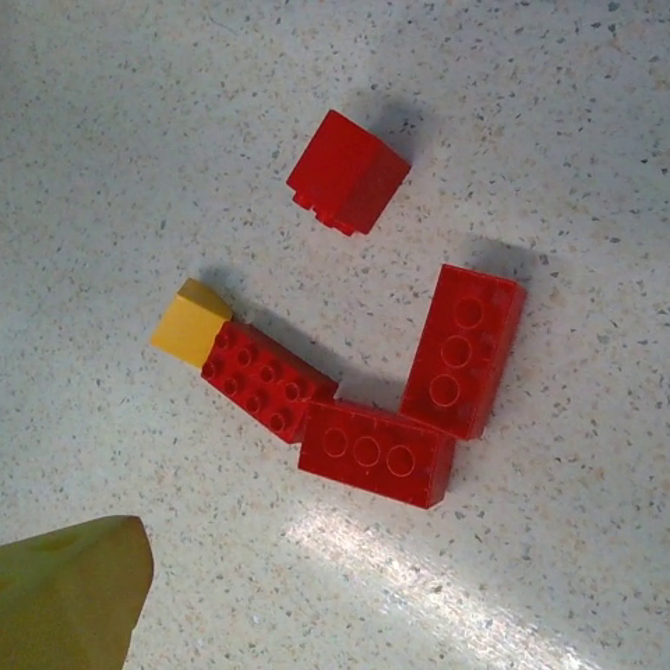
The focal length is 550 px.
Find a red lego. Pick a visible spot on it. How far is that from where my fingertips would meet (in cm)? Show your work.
Where the fingertips would meet: at (419, 543), depth ≈ 9.3 cm
Red lego: at (345, 177), depth ≈ 23.0 cm
Ahead = object depth − fingertip depth = 23.0 − 9.3 = 13.7 cm
Right of the fingertips ≈ -2.9 cm
Down from the fingertips ≈ -10.3 cm
Distance = √(ahead² + right² + down²) = √(13.7² + (-2.9)² + (-10.3)²) = 17.4 cm
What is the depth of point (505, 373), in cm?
22.9
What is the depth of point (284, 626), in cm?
26.6
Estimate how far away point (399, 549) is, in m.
0.243
